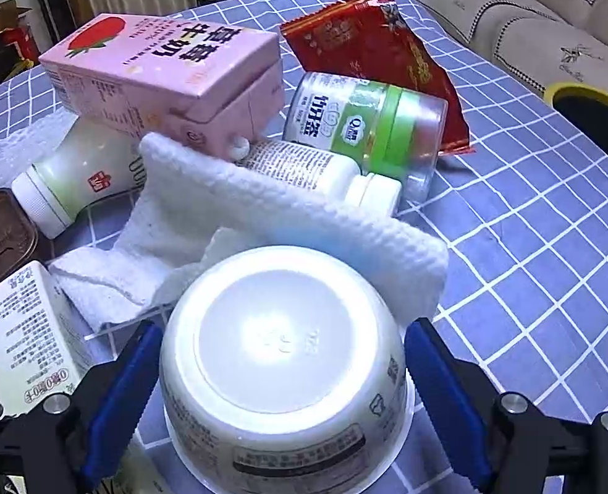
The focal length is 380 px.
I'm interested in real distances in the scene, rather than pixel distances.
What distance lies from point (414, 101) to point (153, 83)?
10.8 centimetres

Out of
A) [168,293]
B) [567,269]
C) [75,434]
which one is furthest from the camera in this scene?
[567,269]

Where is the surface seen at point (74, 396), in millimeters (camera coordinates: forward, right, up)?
(71, -52, -35)

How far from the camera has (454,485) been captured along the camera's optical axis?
4.17 inches

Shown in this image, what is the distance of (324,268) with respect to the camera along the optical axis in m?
0.106

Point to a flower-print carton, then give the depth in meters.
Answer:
(4, 360), 0.103 meters

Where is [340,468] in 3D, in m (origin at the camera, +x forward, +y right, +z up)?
(0.090, 0.011, -0.060)

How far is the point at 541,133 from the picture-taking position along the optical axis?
225mm

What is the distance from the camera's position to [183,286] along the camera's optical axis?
0.136 metres

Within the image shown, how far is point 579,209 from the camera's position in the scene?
182mm

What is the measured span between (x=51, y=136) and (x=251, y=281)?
7.27 inches

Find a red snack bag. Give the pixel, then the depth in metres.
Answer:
(375,46), 0.179 metres

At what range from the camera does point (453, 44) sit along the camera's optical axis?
30.7 cm

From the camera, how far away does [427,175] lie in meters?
0.158

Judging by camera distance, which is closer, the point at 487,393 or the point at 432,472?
the point at 487,393

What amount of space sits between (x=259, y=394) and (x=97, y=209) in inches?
6.15

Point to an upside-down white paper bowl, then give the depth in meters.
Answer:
(282,379), 0.088 meters

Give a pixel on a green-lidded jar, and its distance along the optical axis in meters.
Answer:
[362,119], 0.156 meters

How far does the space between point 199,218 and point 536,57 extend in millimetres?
1380

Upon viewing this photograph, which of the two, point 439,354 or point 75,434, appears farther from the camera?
point 439,354

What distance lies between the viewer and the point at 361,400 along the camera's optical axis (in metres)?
0.085

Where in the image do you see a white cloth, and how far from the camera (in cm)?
(257, 218), 12.2 cm

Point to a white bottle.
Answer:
(78, 188)
